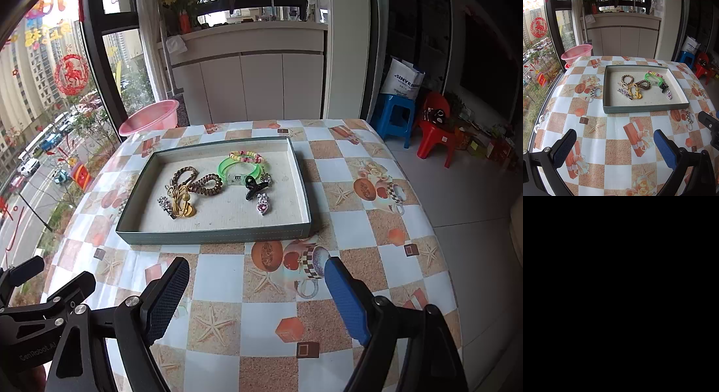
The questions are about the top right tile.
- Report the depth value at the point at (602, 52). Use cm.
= 140.5
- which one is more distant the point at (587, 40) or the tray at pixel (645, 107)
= point at (587, 40)
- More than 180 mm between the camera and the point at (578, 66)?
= yep
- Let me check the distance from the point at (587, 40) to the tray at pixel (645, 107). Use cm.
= 136.1
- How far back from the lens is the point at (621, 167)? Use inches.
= 6.8
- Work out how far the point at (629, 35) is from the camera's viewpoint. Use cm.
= 118.3
